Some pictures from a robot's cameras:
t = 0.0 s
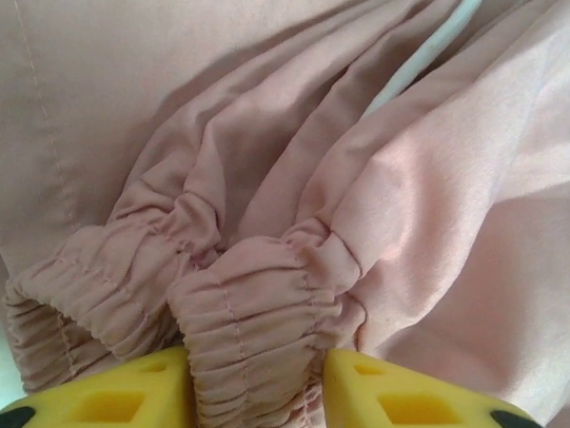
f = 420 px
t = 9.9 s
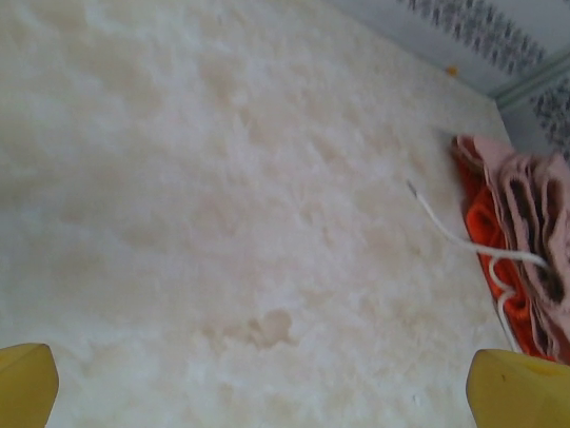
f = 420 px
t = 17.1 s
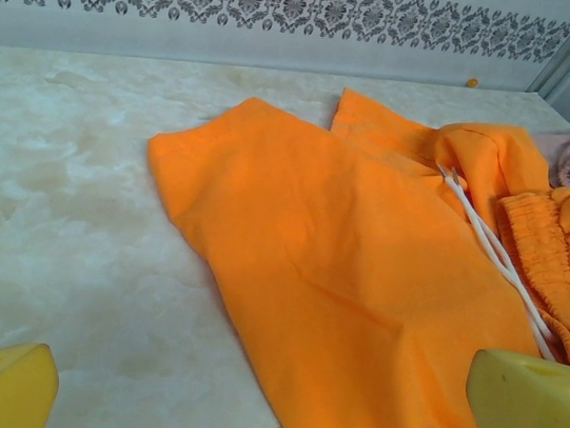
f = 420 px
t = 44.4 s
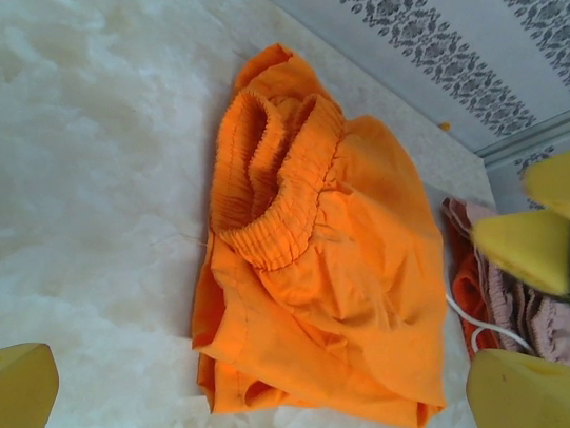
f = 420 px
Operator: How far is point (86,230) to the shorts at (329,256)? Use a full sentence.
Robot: The estimated distance from the shorts at (329,256) to point (86,230) is 16.3 centimetres.
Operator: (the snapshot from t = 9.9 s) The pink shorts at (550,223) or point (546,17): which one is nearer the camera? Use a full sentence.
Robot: Looking at the pink shorts at (550,223) and point (546,17), the camera sits closer to the pink shorts at (550,223).
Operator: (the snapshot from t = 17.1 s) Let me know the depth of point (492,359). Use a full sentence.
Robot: The distance between the camera and point (492,359) comes out to 8.9 centimetres.
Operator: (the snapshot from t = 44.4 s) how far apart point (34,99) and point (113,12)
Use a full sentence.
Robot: The Euclidean distance from point (34,99) to point (113,12) measures 10.9 centimetres.
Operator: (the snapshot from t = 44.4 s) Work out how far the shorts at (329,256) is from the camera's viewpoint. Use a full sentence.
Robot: The distance between the camera and the shorts at (329,256) comes out to 30.0 centimetres.
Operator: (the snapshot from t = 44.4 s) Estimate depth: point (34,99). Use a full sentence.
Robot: The depth of point (34,99) is 23.6 centimetres.
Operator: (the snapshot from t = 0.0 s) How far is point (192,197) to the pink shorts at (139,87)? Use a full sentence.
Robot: The vector from point (192,197) to the pink shorts at (139,87) has a length of 3.5 centimetres.
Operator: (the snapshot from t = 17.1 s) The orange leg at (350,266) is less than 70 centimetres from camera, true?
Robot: Yes.
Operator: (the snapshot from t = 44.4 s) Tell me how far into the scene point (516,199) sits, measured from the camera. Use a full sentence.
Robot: The distance between the camera and point (516,199) comes out to 82.4 centimetres.
